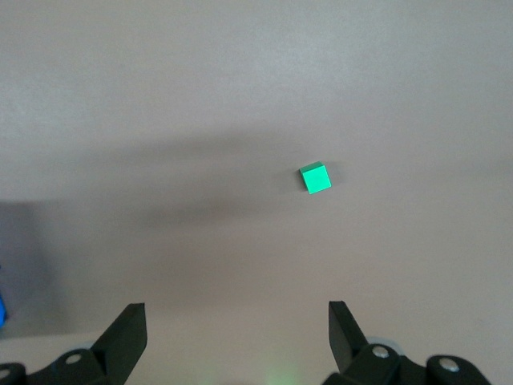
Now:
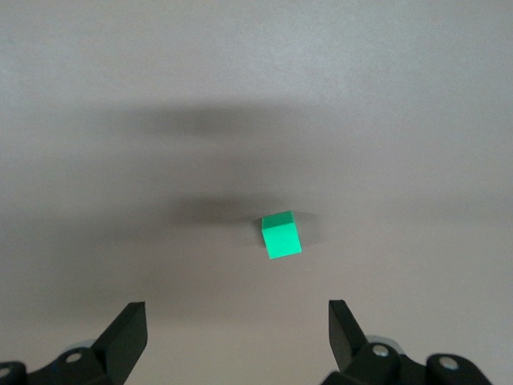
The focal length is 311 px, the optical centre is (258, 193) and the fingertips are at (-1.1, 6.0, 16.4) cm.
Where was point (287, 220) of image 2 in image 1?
[318, 165]
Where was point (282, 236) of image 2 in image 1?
[317, 176]
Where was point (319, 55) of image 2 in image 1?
[328, 50]
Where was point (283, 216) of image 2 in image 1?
[315, 164]
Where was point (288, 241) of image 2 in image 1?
[322, 179]
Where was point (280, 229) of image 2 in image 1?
[313, 172]
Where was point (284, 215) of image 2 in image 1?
[316, 164]
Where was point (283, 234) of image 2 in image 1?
[318, 174]
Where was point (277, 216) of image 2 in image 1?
[310, 165]
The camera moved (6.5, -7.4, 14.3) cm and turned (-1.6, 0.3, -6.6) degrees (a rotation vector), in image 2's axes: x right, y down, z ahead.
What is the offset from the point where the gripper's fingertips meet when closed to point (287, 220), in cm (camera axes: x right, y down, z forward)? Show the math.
Same point in image 1: (318, 165)
Lens distortion: small
With the camera's turn undone = (318, 165) rotated by (1.6, -0.3, 6.6) degrees = (320, 163)
Shift in y = 163 - 220 = -57 px
Pixels from centre = 163 - 193 = -30 px
Depth = (focal length × move down - pixels from centre × move ahead) / shift = (311 × (-7.4) - (-30) × 14.3) / (-57) = (-2301.4 - (-429)) / (-57) = -1872.4 / (-57) = 32.8 cm
Right of the camera = (x - centre x) × depth / focal length = (287 - 258) × 32.8 / 311 = 3.1 cm
Down from the camera = (y - centre y) × depth / focal length = (220 - 193) × 32.8 / 311 = 2.8 cm
From the fingertips = (right, down, depth) - fingertips = (3.1, 2.8, 32.8) - (-1.1, 6.0, 16.4) = (4.2, -3.2, 16.4) cm
Would the fingertips close on that exact spot? no
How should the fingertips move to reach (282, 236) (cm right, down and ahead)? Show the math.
Same point in image 1: (317, 176)
Lens distortion: small
With the camera's turn undone = (317, 176) rotated by (1.6, -0.3, 6.6) degrees = (317, 174)
Shift in y = 174 - 236 = -62 px
Pixels from centre = 174 - 193 = -19 px
Depth = (focal length × move down - pixels from centre × move ahead) / shift = (311 × (-7.4) - (-19) × 14.3) / (-62) = (-2301.4 - (-271.7)) / (-62) = -2029.7 / (-62) = 32.7 cm
Right of the camera = (x - centre x) × depth / focal length = (282 - 258) × 32.7 / 311 = 2.5 cm
Down from the camera = (y - centre y) × depth / focal length = (236 - 193) × 32.7 / 311 = 4.5 cm
From the fingertips = (right, down, depth) - fingertips = (2.5, 4.5, 32.7) - (-1.1, 6.0, 16.4) = (3.6, -1.5, 16.3) cm
Would the fingertips close on that exact spot? no
